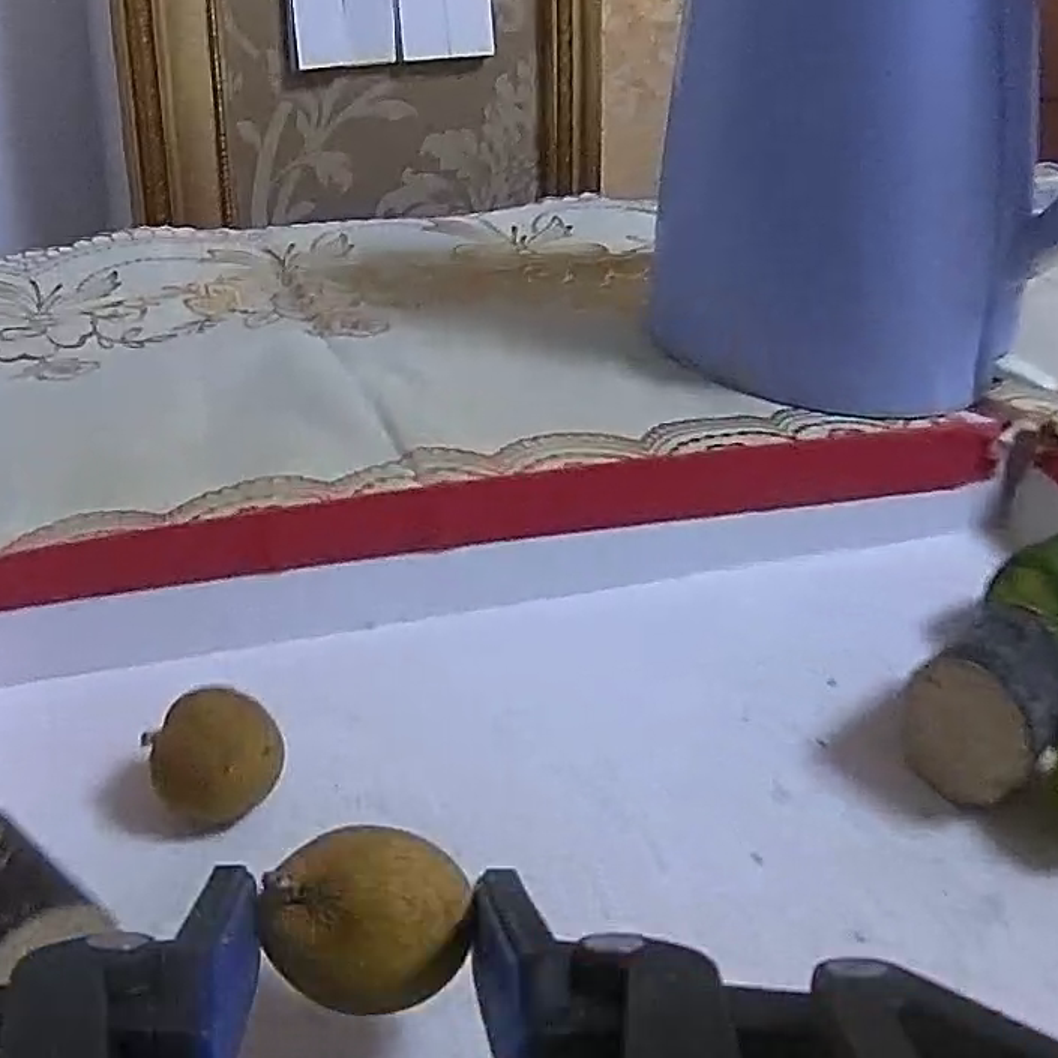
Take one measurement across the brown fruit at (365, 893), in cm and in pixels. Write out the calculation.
Real span ≈ 2.6 cm
Endpoints: (350, 1015), (374, 825)
Apparent span = √((374 − 350)² + (1015 − 825)²) = 192 px
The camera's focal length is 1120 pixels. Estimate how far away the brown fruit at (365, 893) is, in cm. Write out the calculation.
Distance from the camera = focal length × real span ÷ apparent span = 1120 × 2.6 ÷ 192 = 15.2 cm
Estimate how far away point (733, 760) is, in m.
0.235
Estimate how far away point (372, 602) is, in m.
0.274
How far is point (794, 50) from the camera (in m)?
0.325
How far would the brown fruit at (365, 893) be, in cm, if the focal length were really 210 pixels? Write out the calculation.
Distance from the camera = focal length × real span ÷ apparent span = 210 × 2.6 ÷ 192 = 2.8 cm
